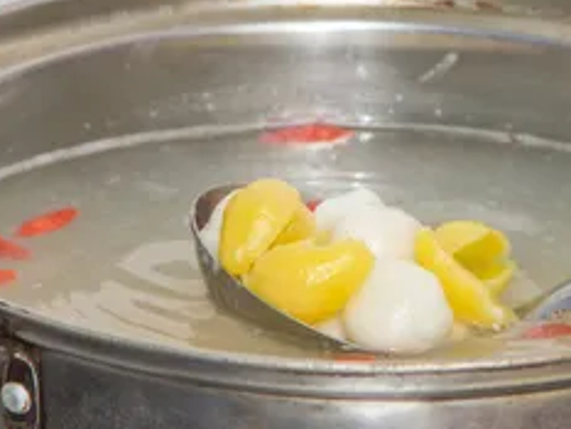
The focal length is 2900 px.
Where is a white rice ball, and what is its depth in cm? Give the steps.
Pixel: (398, 310)
Edge pixels: (344, 312), (449, 307)
Size in pixels = sqrt((449 - 344)^2 + (312 - 307)^2) = 105 px
Physical size ≈ 2.2 cm
Distance from the camera = focal length * physical size / size in pixels = 2900 * 2.2 / 105 = 60.8 cm
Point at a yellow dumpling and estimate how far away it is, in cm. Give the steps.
Pixel: (310, 278)
Edge pixels: (246, 285), (373, 268)
Size in pixels = sqrt((373 - 246)^2 + (285 - 268)^2) = 128 px
Physical size ≈ 2.8 cm
Distance from the camera = focal length * physical size / size in pixels = 2900 * 2.8 / 128 = 63.4 cm
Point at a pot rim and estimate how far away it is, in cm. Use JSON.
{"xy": [270, 364], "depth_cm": 52.8}
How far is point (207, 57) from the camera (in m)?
0.752
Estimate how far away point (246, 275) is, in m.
0.637
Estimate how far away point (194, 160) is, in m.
0.755
